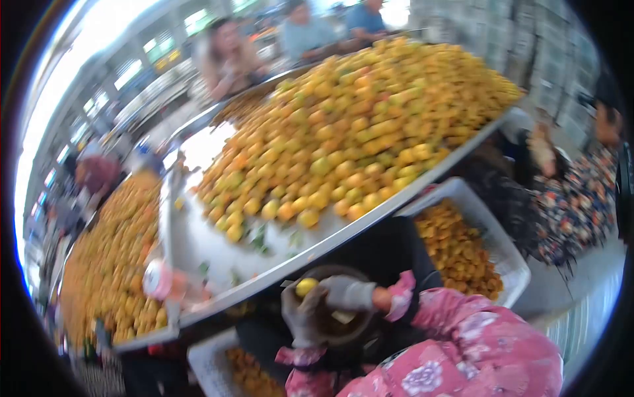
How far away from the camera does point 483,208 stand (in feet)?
1.981

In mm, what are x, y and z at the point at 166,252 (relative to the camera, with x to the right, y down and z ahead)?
(-470, 169, 451)

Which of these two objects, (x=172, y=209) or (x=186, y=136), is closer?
(x=172, y=209)

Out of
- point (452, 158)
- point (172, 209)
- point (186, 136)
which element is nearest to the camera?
point (452, 158)

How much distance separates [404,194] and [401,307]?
0.841ft

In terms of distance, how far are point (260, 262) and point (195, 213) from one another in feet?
0.968

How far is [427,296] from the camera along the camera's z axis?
0.290 m

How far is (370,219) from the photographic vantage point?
435 millimetres

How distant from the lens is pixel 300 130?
58.8 centimetres

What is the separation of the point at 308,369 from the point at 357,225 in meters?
0.325

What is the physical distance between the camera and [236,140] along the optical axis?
0.646 m

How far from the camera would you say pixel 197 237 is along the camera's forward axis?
52.4 centimetres

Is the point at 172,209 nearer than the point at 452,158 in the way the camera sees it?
No

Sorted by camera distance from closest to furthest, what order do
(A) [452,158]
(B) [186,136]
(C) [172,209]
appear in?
(A) [452,158] → (C) [172,209] → (B) [186,136]

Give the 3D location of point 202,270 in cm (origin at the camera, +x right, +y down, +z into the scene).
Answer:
(-33.8, 20.7, 46.1)

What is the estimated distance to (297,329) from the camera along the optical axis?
31.7cm

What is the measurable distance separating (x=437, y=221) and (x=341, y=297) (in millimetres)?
535

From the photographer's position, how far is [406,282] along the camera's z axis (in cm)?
32.9

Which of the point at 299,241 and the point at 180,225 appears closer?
the point at 299,241

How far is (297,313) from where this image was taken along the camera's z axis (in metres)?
0.322

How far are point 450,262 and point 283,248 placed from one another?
0.570 m

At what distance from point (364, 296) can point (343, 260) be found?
430 mm

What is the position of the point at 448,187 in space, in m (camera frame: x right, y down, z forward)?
(0.463, -0.028, 0.653)
